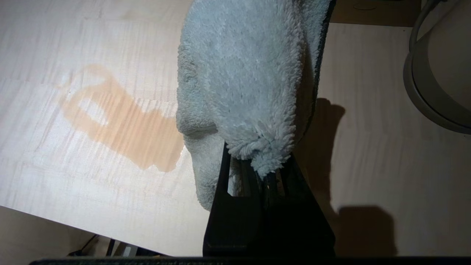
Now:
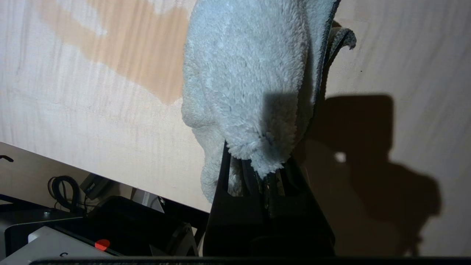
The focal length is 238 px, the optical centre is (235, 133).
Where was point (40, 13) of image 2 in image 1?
[65, 112]
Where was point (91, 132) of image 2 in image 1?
[82, 193]
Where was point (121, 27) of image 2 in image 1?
[118, 120]
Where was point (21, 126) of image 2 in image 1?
[25, 191]
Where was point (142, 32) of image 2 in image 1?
[132, 123]
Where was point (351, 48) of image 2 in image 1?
hidden
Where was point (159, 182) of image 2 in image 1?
[129, 231]
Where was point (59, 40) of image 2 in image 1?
[73, 128]
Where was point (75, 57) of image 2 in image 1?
[82, 139]
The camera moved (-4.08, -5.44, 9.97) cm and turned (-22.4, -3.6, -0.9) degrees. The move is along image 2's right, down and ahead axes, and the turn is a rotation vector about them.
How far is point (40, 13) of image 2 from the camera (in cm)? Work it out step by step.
In image 1: (65, 112)
Lens distortion: small
Corrected for the turn = (65, 112) rotated by (22.4, 3.6, 0.9) degrees = (69, 10)
Disparity in x = 69 - 40 = 29 px
Pixels from centre = 69 - 235 = -166 px
Depth = (focal length * move right - pixels from centre * move ahead) / disparity = (238 * (-4.08) - (-166) * 9.97) / 29 = (-971.04 - (-1655.02)) / 29 = 683.98 / 29 = 23.6 cm
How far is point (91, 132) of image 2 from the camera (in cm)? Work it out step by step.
In image 1: (82, 193)
Lens distortion: small
Corrected for the turn = (82, 193) rotated by (22.4, 3.6, 0.9) degrees = (105, 96)
Disparity in y = 96 - 132 = -36 px
Pixels from centre = 96 - 133 = -37 px
Depth = (focal length * move down - pixels from centre * move ahead) / disparity = (238 * (-5.44) - (-37) * 9.97) / (-36) = (-1294.72 - (-368.89)) / (-36) = -925.83 / (-36) = 25.7 cm
